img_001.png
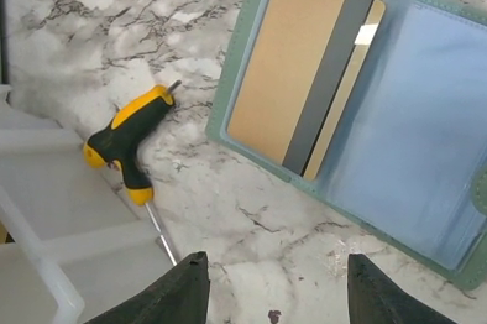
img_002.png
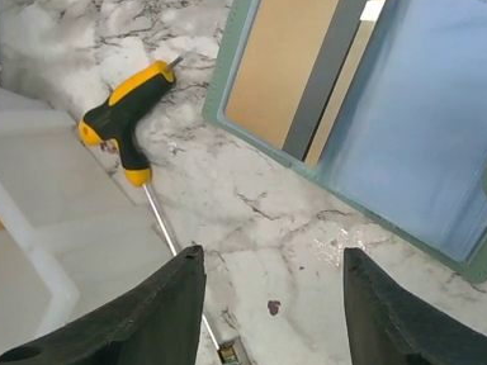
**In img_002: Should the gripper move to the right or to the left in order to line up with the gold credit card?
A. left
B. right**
B. right

